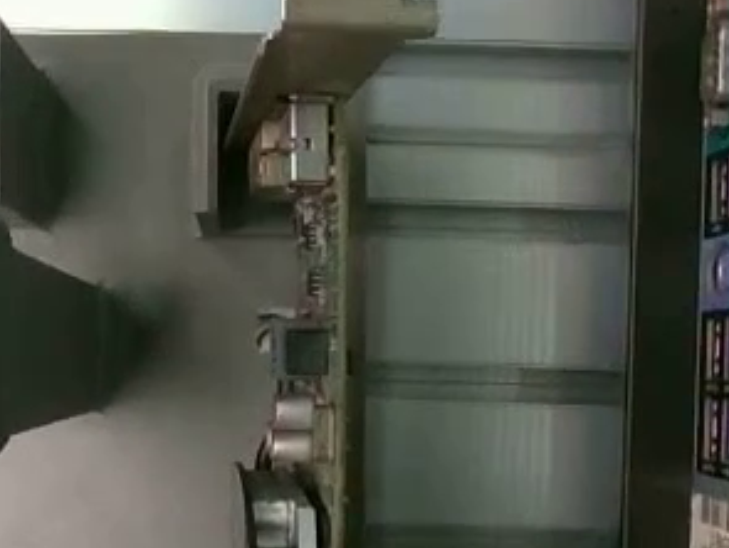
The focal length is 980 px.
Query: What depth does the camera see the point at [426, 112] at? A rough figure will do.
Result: The depth is 10 inches.
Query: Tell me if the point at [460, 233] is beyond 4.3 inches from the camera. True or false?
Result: true
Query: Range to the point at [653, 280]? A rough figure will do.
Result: Looks like 9 inches.
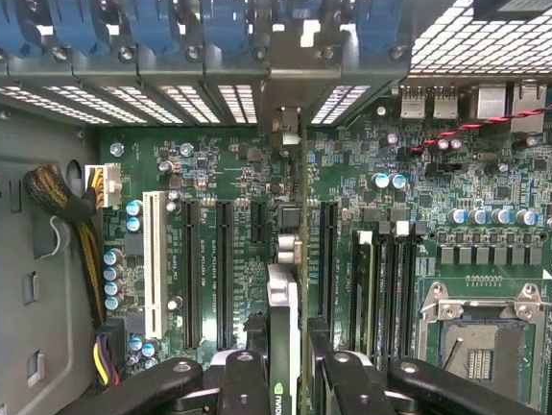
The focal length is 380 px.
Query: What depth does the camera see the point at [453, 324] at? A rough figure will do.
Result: The depth is 9 inches.
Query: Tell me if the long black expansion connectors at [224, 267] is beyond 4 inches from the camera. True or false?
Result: true
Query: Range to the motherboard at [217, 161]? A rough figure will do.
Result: Looks like 9 inches.
